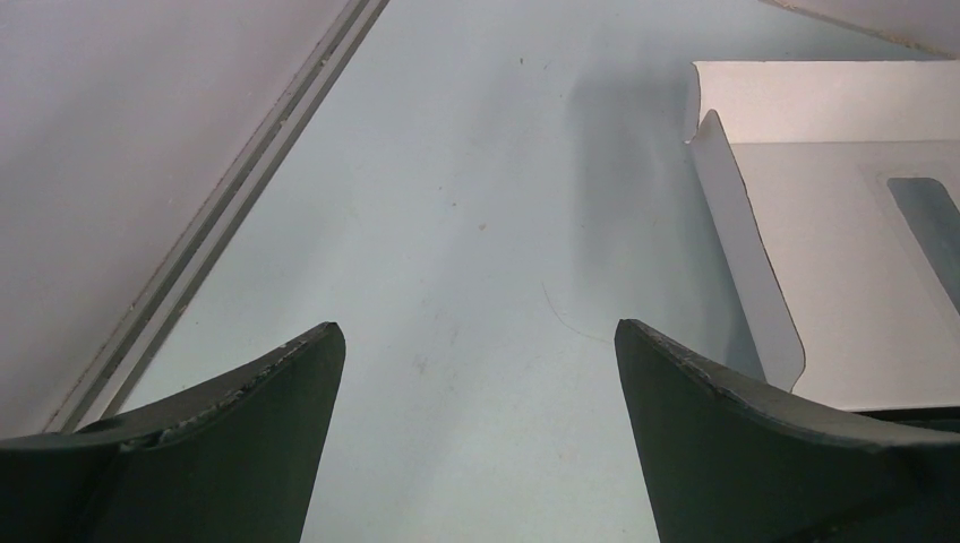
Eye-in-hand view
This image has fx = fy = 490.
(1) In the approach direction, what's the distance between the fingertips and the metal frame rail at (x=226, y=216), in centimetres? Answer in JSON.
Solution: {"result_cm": 21.0}
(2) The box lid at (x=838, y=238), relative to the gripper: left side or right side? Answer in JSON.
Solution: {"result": "right"}
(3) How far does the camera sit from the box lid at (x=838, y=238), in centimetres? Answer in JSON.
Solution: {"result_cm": 33.8}
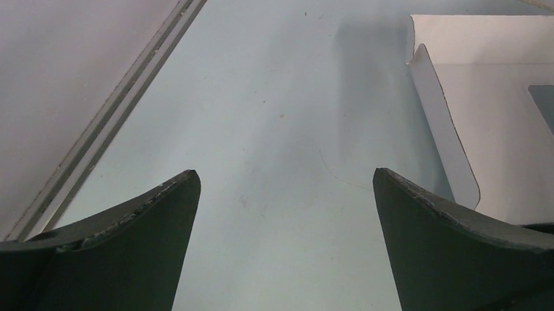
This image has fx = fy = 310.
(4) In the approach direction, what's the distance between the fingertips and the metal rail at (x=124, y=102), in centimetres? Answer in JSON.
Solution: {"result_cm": 21.9}
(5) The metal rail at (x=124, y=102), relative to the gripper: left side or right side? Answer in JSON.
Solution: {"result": "left"}
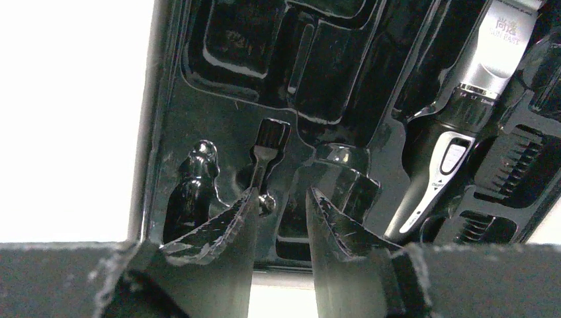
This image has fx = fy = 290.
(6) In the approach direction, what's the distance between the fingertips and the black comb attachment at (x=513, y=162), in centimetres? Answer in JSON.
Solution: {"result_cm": 3.2}
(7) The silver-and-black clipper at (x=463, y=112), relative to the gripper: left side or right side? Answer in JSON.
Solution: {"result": "right"}
